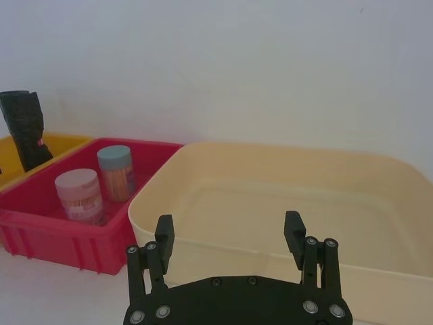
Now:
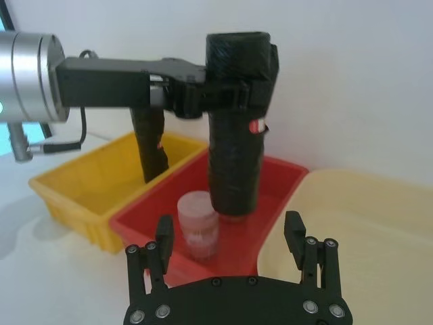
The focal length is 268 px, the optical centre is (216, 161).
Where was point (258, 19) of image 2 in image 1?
[119, 18]
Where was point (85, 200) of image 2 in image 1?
out of view
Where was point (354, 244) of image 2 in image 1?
[225, 198]
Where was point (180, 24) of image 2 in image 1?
[47, 23]
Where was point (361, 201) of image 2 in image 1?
[228, 164]
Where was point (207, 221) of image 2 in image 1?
[85, 190]
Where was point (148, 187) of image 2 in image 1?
[28, 174]
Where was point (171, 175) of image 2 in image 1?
[52, 164]
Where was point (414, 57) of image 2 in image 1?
[238, 45]
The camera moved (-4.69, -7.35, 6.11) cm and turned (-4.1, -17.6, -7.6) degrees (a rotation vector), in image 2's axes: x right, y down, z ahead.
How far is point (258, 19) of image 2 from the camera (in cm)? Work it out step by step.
Match in image 1: (119, 18)
Lens distortion: small
With the camera's turn undone = (119, 18) rotated by (4.1, 17.6, 7.6) degrees = (223, -6)
Shift in x = 223 - 258 = -35 px
Pixels from centre = 223 - 216 = 7 px
Depth = (focal length * move right - pixels from centre * move ahead) / shift = (268 * (-4.69) - 7 * 6.11) / (-35) = (-1256.92 - 42.77) / (-35) = -1299.69 / (-35) = 37.1 cm
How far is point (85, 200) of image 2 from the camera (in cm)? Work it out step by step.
Match in image 1: out of view, so can't triangulate
Depth by eye ~ 46.7 cm
